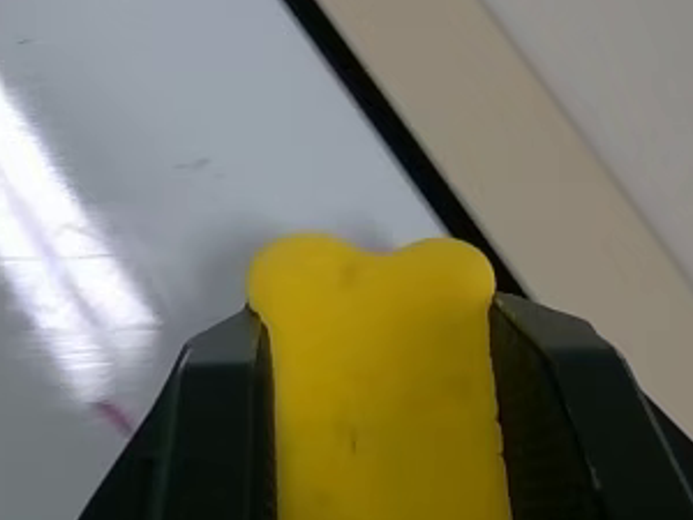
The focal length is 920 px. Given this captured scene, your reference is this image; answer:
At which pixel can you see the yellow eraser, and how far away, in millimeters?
(382, 491), 86 millimeters

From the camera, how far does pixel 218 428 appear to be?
0.238ft

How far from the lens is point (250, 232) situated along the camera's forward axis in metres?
0.12

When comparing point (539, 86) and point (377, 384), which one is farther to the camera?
point (539, 86)

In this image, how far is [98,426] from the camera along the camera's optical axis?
114 millimetres

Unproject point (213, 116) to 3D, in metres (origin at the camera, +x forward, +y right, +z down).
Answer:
(0.127, -0.019, -0.020)

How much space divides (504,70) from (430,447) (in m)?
0.07

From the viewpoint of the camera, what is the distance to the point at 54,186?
12.1 cm

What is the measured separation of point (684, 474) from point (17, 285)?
84 millimetres

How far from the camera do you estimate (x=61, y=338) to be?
4.57 inches

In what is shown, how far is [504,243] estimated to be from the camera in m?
0.13

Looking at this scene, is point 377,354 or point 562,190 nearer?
point 377,354

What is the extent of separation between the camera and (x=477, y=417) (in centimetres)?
9.1

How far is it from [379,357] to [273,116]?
1.87 inches

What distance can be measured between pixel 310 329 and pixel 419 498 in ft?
0.07

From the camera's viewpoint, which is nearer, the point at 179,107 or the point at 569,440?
the point at 569,440

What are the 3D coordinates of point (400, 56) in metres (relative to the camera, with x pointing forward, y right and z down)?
(0.134, 0.008, -0.030)

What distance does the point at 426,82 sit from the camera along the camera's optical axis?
0.437ft
